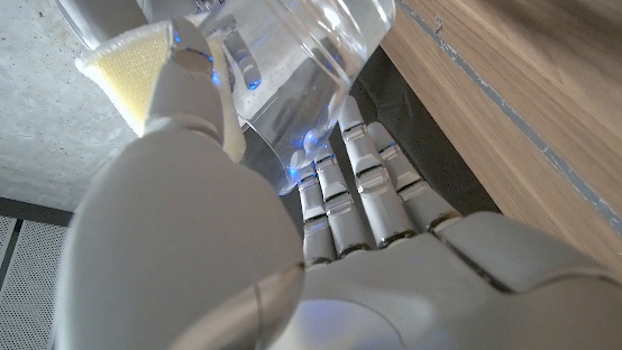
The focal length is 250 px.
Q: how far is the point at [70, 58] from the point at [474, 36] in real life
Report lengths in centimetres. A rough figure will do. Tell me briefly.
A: From the point at [474, 36] to the point at [70, 58] it is 107 centimetres.
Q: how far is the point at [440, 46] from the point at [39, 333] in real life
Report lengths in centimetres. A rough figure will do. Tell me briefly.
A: From the point at [39, 333] to the point at [440, 46] it is 154 centimetres.
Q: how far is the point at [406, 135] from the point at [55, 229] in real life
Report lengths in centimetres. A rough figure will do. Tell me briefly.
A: From the point at [55, 229] to the point at [406, 135] it is 156 centimetres.
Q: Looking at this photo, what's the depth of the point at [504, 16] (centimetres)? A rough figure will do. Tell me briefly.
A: The z-distance from the camera to the point at [504, 16] is 20 centimetres.
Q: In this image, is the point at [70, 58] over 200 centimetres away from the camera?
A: nope
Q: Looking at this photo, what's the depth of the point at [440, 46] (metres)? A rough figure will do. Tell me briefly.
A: The depth of the point at [440, 46] is 0.35 metres.
